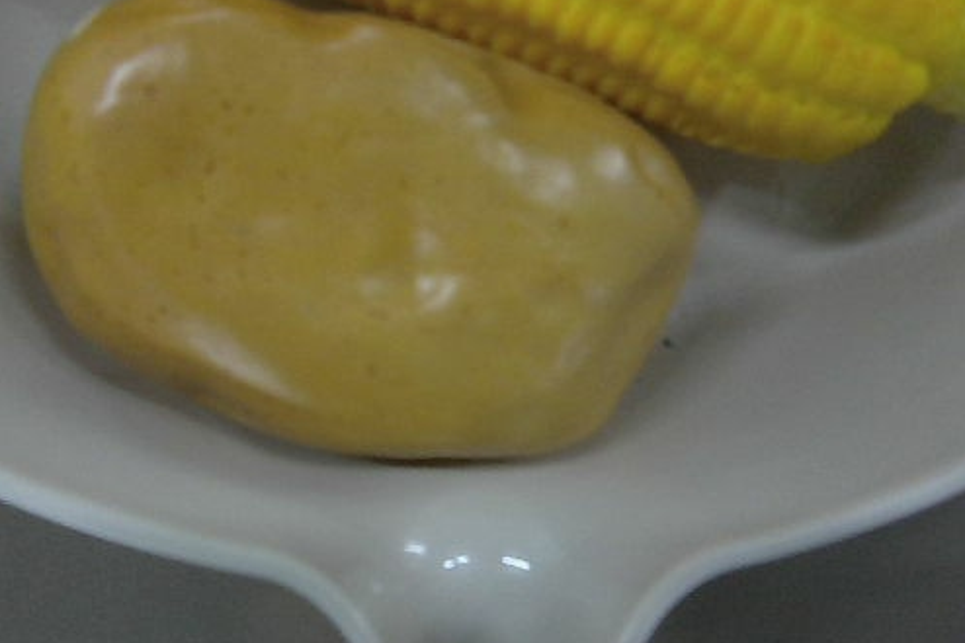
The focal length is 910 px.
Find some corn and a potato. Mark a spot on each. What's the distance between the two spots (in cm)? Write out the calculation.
Corn: pixel (758, 18), depth ≈ 11.2 cm
Potato: pixel (379, 239), depth ≈ 11.6 cm
Gap across the image ≈ 5.4 cm
Depth gap = 11.6 - 11.2 = 0.4 cm
Distance = √(gap across the image² + depth gap²) = √(5.4² + 0.4²) = 5.4 cm
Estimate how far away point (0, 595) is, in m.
0.17
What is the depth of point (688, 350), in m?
0.15
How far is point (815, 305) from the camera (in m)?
0.15
